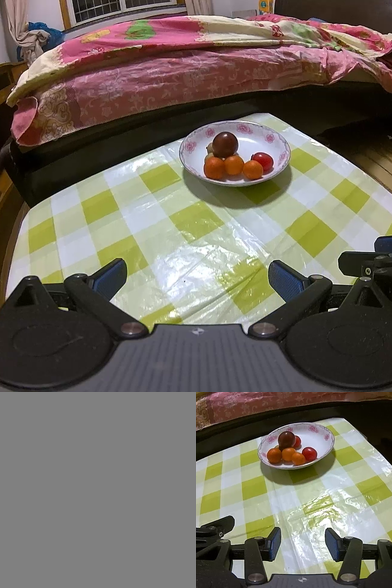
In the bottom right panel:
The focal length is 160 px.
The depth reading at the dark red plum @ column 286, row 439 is 340mm.
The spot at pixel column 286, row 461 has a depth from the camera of 354mm.
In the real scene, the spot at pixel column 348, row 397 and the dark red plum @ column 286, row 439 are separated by 262mm, point to point.
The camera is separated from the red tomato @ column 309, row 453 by 328mm.
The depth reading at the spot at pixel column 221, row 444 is 462mm.
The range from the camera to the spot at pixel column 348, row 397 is 407mm.
